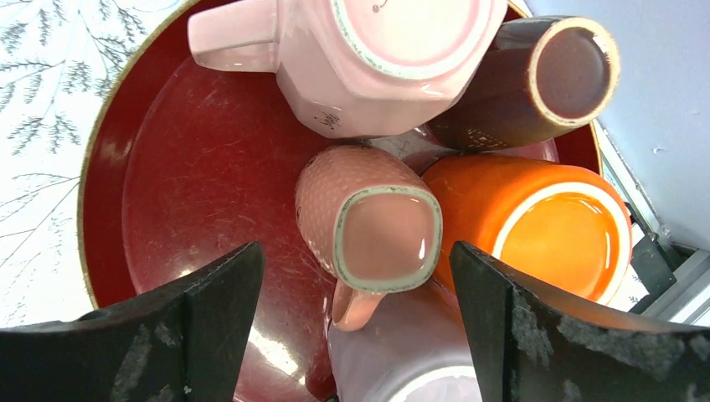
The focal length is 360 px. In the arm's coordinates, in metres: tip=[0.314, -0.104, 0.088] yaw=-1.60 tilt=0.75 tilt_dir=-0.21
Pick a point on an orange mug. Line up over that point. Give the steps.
Orange mug: at (536, 209)
Going straight down, the gripper lands at: (356, 249)
Offset right in the image ~ 0.076 m
Offset up in the image ~ 0.015 m
Image right, in the arm's axes = (cos(yaw), sin(yaw)) = (cos(-1.60), sin(-1.60)) = (-0.029, -1.000)
Image up, in the arm's axes = (-sin(yaw), cos(yaw)) = (1.000, -0.029)
Move = offset right * image right + offset up * image up = 0.076 * (-0.029, -1.000) + 0.015 * (1.000, -0.029) = (0.013, -0.076) m
Goal = tip + move = (0.314, -0.104) + (0.013, -0.076) = (0.327, -0.180) m
Distance to move = sqrt(0.013**2 + (-0.076)**2) = 0.077 m
Lined up already (within 0.02 m)? 0.077 >= 0.02, so no
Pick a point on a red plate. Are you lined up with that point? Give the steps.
Red plate: at (203, 146)
Going straight down, the gripper lands at: (356, 249)
Offset right in the image ~ -0.076 m
Offset up in the image ~ 0.044 m
Image right, in the arm's axes = (cos(yaw), sin(yaw)) = (cos(-1.60), sin(-1.60)) = (-0.029, -1.000)
Image up, in the arm's axes = (-sin(yaw), cos(yaw)) = (1.000, -0.029)
Move = offset right * image right + offset up * image up = -0.076 * (-0.029, -1.000) + 0.044 * (1.000, -0.029) = (0.046, 0.075) m
Goal = tip + move = (0.314, -0.104) + (0.046, 0.075) = (0.360, -0.029) m
Distance to move = sqrt(0.046**2 + 0.075**2) = 0.088 m
Lined up (within 0.02 m)? 0.088 >= 0.02, so no
